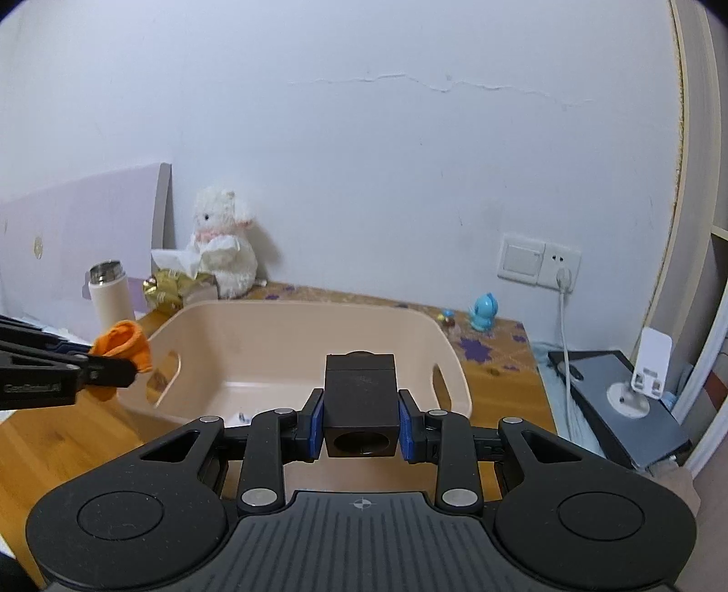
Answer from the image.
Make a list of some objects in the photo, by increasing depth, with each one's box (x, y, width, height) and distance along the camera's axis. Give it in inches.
white thermos bottle: [89, 260, 46, 72]; 14.8 in
beige plastic basket: [117, 301, 354, 195]; 16.3 in
white charging cable: [556, 267, 24, 175]; 22.8 in
white wall socket: [536, 244, 45, 48]; 23.2 in
blue toy figurine: [470, 293, 28, 39]; 23.6 in
white teddy bear: [187, 187, 71, 112]; 24.3 in

